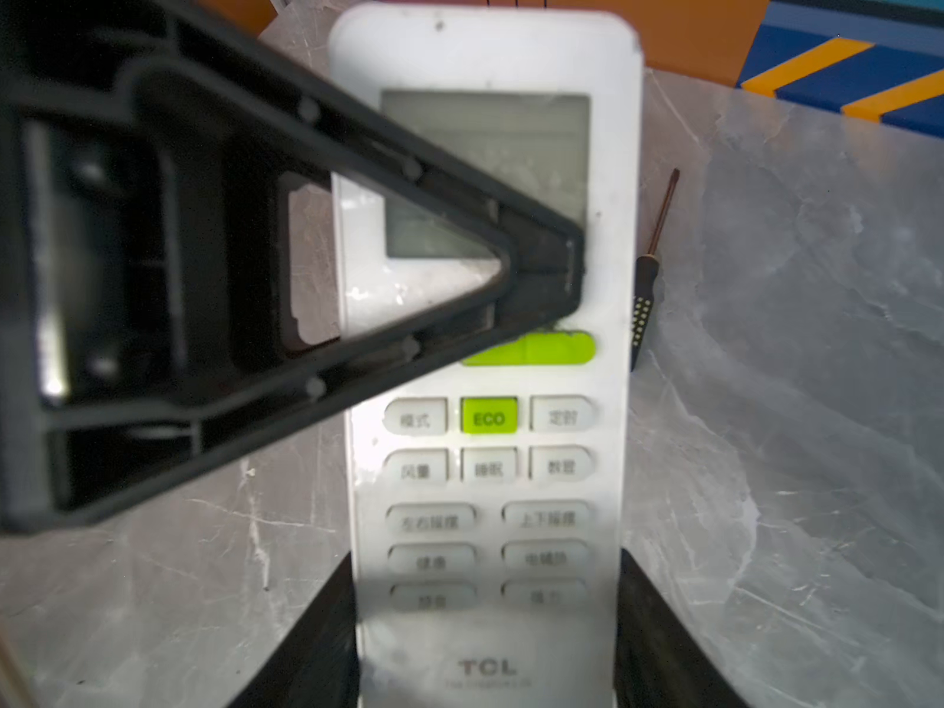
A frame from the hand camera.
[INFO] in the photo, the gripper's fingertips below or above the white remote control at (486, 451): below
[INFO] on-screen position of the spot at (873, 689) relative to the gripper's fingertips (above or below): below
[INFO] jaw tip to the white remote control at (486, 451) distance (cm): 4
